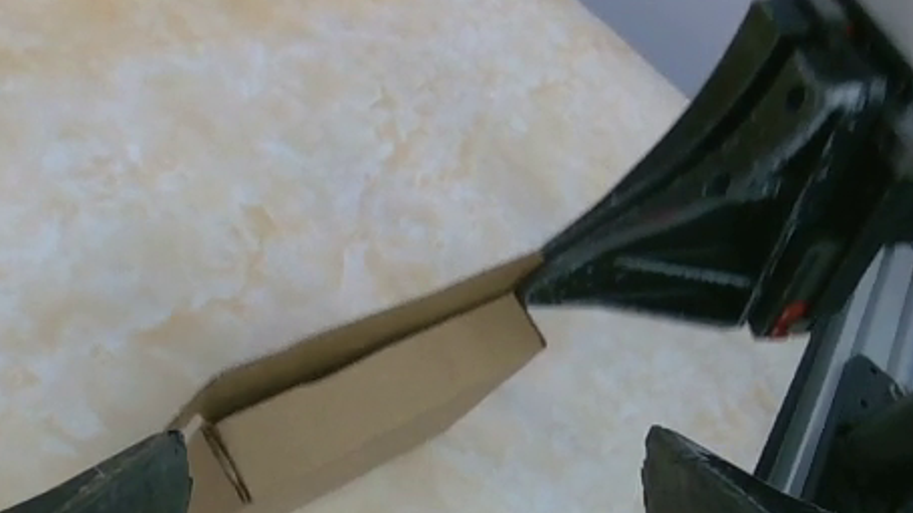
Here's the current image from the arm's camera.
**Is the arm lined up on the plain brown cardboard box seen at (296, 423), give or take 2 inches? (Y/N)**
N

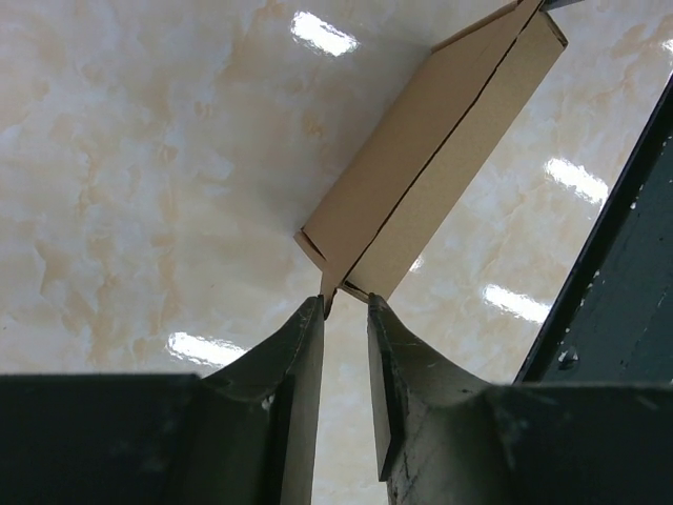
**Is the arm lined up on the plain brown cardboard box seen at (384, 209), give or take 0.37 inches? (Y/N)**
N

